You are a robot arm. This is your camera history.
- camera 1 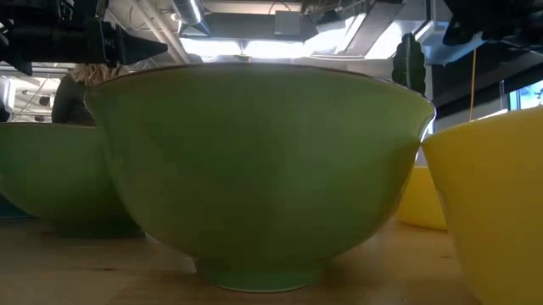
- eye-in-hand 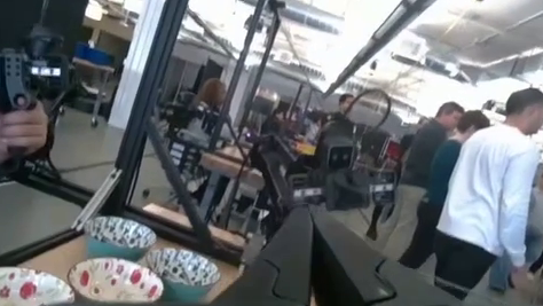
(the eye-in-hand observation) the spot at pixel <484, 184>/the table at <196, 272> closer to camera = table at <196, 272>
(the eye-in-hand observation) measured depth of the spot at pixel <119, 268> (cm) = 53
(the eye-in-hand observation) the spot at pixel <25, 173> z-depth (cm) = 81
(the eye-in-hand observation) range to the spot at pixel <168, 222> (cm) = 83
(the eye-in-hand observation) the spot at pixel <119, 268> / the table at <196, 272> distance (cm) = 13
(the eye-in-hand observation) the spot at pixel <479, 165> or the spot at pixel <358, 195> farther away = spot at pixel <479, 165>
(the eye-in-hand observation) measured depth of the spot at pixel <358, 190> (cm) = 57
